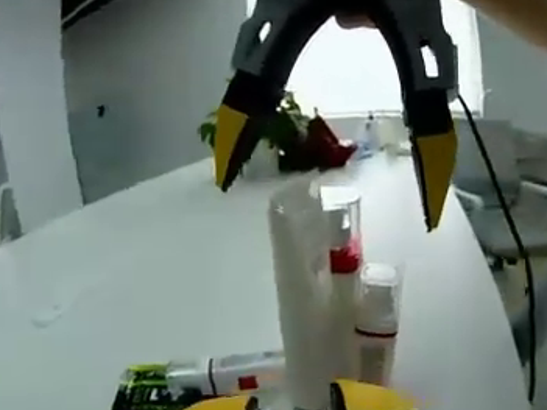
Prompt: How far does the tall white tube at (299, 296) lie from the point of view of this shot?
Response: 163 millimetres

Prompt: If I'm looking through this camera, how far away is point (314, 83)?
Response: 2422 millimetres

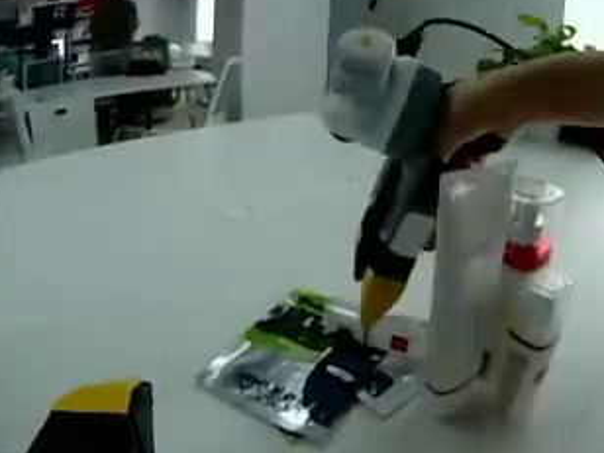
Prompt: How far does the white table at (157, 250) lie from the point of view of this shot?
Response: 513 millimetres

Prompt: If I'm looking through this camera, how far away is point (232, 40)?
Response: 2764 millimetres

